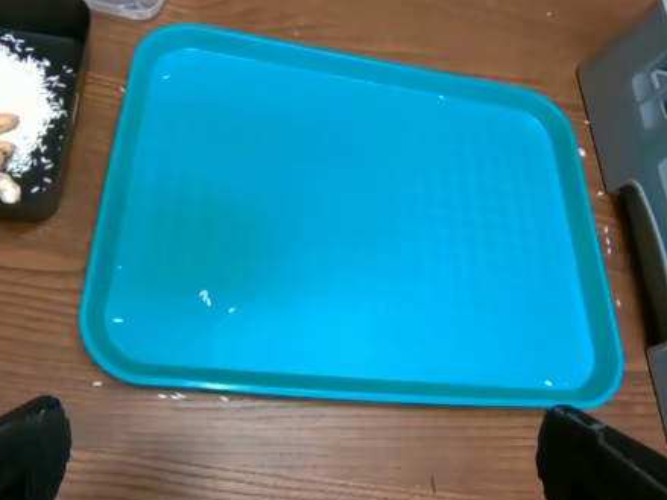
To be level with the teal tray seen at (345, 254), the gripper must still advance 27.6cm.
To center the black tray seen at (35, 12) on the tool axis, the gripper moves 21.2cm left and 7.0cm up.
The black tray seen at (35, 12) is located 41.9cm from the end effector's fingertips.
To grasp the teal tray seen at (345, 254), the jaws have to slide right.
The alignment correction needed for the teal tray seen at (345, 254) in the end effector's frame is 3.1cm right and 10.2cm down.
